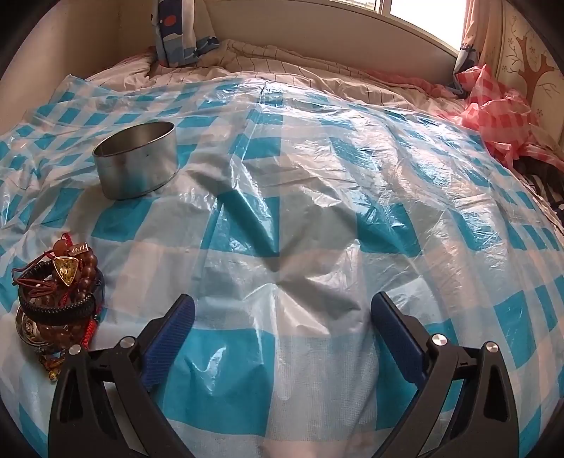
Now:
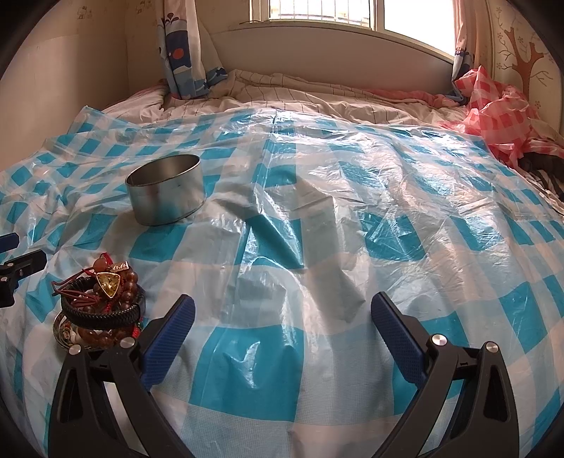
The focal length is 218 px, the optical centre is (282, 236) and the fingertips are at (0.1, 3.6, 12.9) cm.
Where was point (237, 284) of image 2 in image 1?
[203, 274]
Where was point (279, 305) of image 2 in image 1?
[250, 301]
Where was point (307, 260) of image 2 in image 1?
[284, 246]
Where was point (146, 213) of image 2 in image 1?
[112, 185]
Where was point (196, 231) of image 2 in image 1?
[162, 207]
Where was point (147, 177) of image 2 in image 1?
[117, 146]
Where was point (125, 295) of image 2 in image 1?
[82, 282]
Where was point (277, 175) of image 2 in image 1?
[258, 147]
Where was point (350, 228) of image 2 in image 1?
[338, 212]
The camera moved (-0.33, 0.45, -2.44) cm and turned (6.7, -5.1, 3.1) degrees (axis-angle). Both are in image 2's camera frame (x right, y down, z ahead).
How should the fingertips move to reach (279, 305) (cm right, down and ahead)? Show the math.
In image 1: (250, 301)
Lens distortion: small
With the camera's turn undone = (250, 301) rotated by (-6.7, 5.1, -3.1) degrees = (273, 330)
Disparity in y = 330 - 305 = 25 px
Pixels from centre = 330 - 236 = 94 px
Depth = (focal length · move down - pixels from centre · move ahead) / disparity = (218 · 0.45 - 94 · (-2.44)) / 25 = (98.1 - (-229.36)) / 25 = 327.46 / 25 = 13.1 cm
Right of the camera ≈ -0.2 cm
Down from the camera ≈ 4.3 cm
From the fingertips = (right, down, depth) - fingertips = (-0.2, 4.3, 13.1) - (0.1, 3.6, 12.9) = (-0.3, 0.7, 0.2) cm
Between the fingers? yes
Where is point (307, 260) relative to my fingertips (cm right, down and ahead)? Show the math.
In image 1: (284, 246)
Lens distortion: small
With the camera's turn undone = (284, 246) rotated by (-6.7, 5.1, -3.1) degrees = (305, 271)
Disparity in y = 271 - 260 = 11 px
Pixels from centre = 271 - 236 = 35 px
Depth = (focal length · move down - pixels from centre · move ahead) / disparity = (218 · 0.45 - 35 · (-2.44)) / 11 = (98.1 - (-85.4)) / 11 = 183.5 / 11 = 16.7 cm
Right of the camera = (x - centre x) · depth / focal length = (307 - 282) · 16.7 / 218 = 1.9 cm
Down from the camera = (y - centre y) · depth / focal length = (260 - 236) · 16.7 / 218 = 1.8 cm
From the fingertips = (right, down, depth) - fingertips = (1.9, 1.8, 16.7) - (0.1, 3.6, 12.9) = (1.8, -1.8, 3.8) cm
Between the fingers? no
